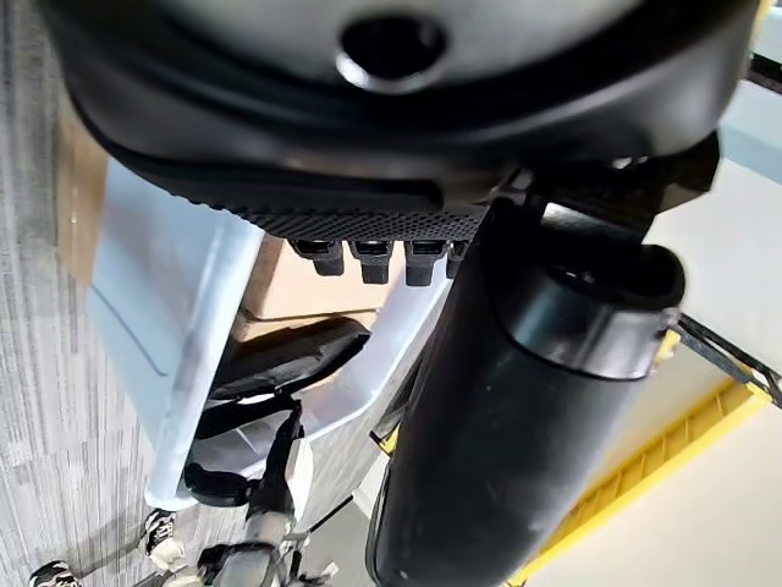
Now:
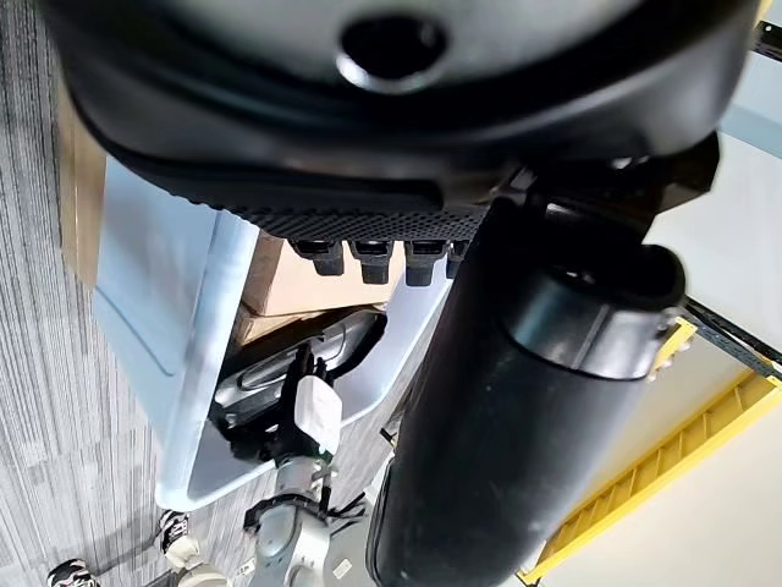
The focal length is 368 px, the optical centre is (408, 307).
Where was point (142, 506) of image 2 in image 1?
[127, 508]
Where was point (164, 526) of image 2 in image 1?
[149, 528]
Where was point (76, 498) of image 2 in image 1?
[61, 498]
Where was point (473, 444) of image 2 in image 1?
on the gripper
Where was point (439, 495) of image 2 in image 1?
on the gripper
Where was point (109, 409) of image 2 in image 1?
[97, 408]
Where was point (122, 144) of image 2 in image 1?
on the gripper
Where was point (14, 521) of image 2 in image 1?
out of view
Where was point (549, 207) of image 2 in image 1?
on the gripper
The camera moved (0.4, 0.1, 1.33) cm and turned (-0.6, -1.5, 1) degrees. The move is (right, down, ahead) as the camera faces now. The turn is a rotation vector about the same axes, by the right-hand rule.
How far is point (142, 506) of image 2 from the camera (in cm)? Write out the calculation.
Same point in image 1: (127, 508)
Lens distortion: small
With the camera's turn undone = (127, 508) rotated by (0.6, 1.5, -1) degrees = (147, 504)
Parallax in x = 147 − 142 = 5 px, too small to triangulate
Depth ≈ 106.2 cm
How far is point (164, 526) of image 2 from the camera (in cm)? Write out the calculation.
Same point in image 1: (149, 528)
Lens distortion: small
With the camera's turn undone = (149, 528) rotated by (0.6, 1.5, -1) degrees = (168, 523)
Parallax in x = 168 − 164 = 4 px, too small to triangulate
Depth ≈ 117.2 cm
